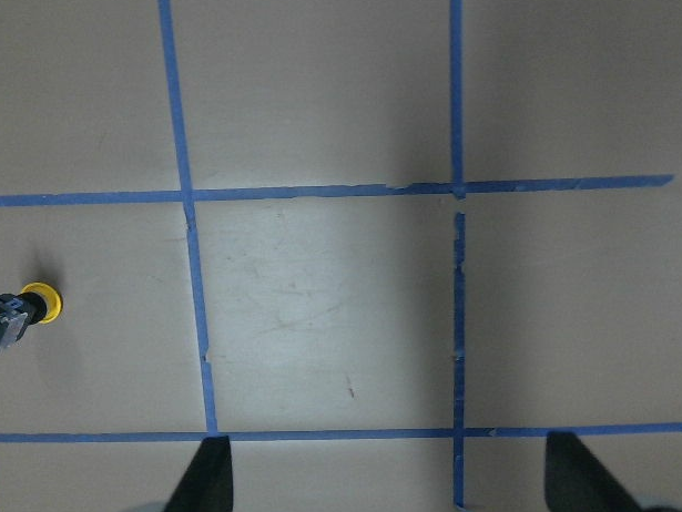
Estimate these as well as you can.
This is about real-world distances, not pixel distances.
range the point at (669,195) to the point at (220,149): 363 millimeters
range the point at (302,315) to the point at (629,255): 280 millimeters
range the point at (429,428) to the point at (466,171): 235 millimeters
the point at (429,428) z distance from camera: 469 millimeters
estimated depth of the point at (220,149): 399 millimeters
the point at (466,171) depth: 406 millimeters
